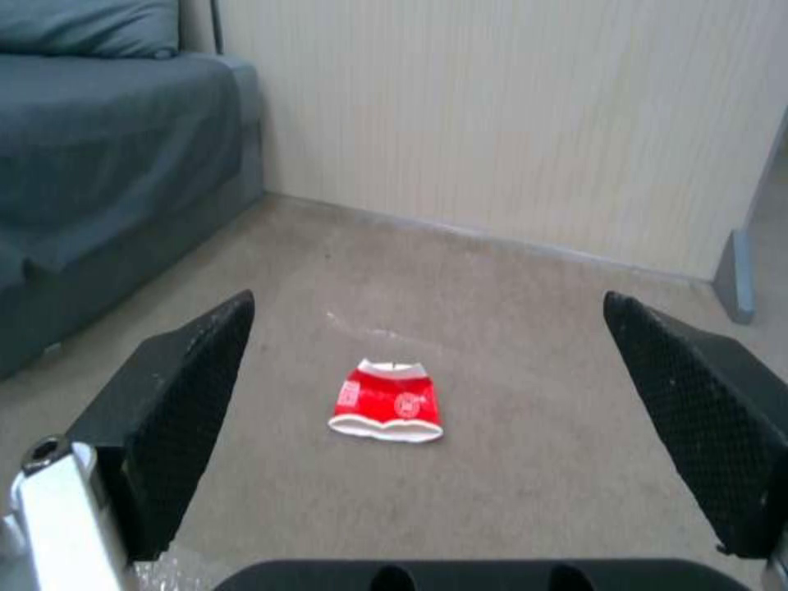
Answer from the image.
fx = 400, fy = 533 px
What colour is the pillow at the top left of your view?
The pillow is a dark grey-blue.

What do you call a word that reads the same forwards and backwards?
A palindrome

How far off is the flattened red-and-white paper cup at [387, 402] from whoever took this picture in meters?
Around 0.623 m.

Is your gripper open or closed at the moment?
Open

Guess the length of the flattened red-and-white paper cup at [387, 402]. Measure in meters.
Around 0.156 m.

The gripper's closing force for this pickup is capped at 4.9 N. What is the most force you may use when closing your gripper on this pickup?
You may use at most 4.9 N.

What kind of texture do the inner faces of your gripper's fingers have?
A fine bumpy, grid-like texture

